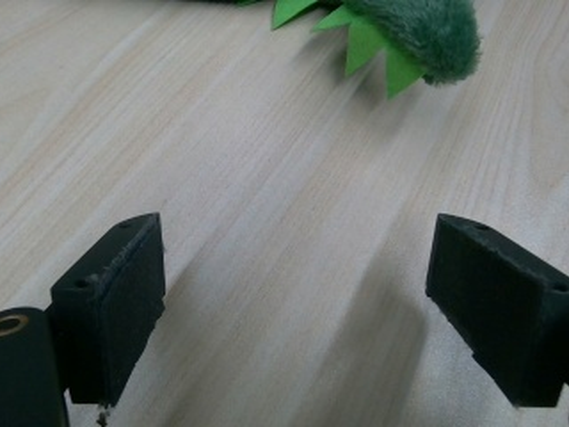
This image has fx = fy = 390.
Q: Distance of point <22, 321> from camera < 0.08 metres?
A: yes
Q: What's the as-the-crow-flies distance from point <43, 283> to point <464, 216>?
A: about 12.9 centimetres
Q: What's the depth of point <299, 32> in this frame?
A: about 15.7 centimetres
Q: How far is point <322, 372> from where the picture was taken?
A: about 10.2 centimetres
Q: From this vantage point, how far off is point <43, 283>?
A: about 10.7 centimetres
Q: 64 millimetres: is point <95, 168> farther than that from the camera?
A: yes
